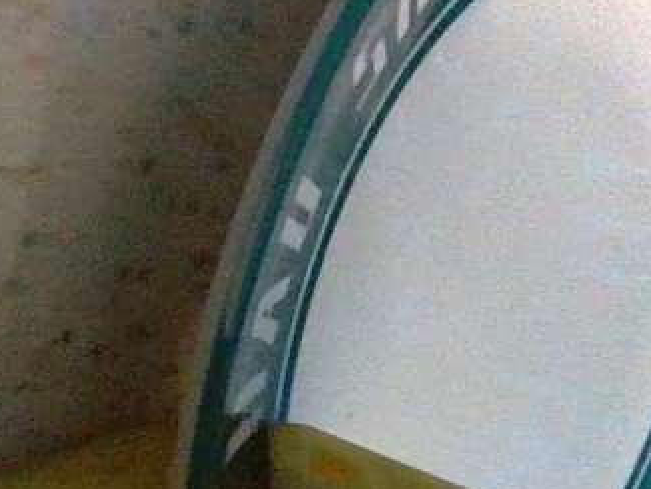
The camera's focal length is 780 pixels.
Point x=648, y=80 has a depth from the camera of 14.6 cm.
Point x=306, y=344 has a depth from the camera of 9.8 cm.
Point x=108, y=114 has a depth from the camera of 7.8 cm.
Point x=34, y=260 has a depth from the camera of 7.6 cm.
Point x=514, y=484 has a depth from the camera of 15.1 cm.
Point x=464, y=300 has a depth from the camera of 12.4 cm.
